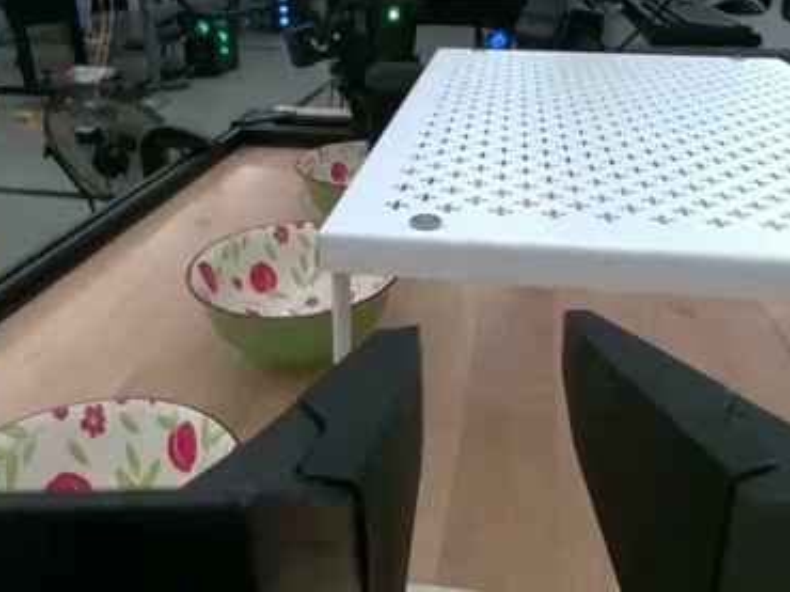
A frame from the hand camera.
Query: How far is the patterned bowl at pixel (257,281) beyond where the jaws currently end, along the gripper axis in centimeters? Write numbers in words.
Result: Thirty centimetres
